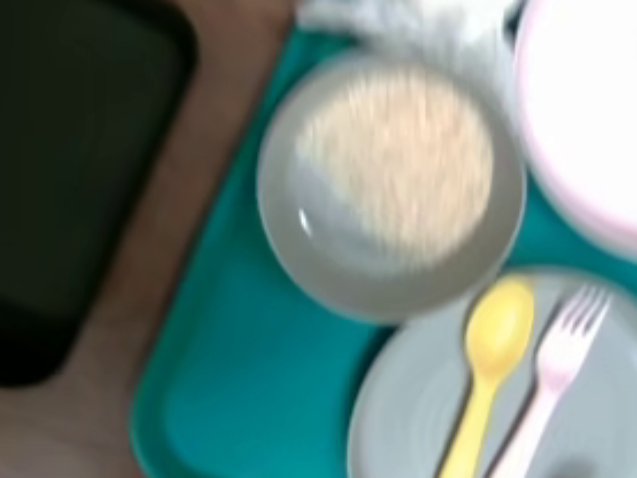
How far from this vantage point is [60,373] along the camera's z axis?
1.243 ft

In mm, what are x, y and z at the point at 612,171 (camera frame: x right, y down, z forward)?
(152, -35, 380)

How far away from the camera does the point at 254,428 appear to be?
1.273 ft

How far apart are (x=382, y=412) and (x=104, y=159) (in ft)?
0.619

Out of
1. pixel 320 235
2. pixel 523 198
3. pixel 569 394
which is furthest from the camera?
pixel 569 394

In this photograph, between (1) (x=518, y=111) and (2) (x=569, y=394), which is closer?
(1) (x=518, y=111)

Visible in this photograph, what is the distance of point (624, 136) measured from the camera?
0.379 meters

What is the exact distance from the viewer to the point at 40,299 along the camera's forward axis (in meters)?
0.373

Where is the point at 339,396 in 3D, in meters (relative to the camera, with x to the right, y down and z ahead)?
(0.011, 0.082, 0.389)

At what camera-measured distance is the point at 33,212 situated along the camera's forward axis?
36.8 cm

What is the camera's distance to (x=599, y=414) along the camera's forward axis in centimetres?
39.7

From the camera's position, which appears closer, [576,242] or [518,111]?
[518,111]

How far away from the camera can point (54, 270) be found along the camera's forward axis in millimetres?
372

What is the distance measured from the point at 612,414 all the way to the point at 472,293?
0.357 feet

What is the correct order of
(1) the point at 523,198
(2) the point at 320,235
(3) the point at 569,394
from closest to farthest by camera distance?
(1) the point at 523,198 < (2) the point at 320,235 < (3) the point at 569,394

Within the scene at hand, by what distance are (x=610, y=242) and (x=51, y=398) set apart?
0.294 meters

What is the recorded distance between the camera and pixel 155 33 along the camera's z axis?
361 mm

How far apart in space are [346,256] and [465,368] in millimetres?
89

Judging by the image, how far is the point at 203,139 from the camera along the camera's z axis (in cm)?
37.0

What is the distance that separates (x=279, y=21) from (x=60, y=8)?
10.2 centimetres

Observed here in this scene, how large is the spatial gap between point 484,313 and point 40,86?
242 mm

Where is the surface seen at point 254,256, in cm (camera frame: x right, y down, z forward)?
(-3.2, 0.9, 37.7)

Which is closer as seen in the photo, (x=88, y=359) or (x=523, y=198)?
(x=523, y=198)
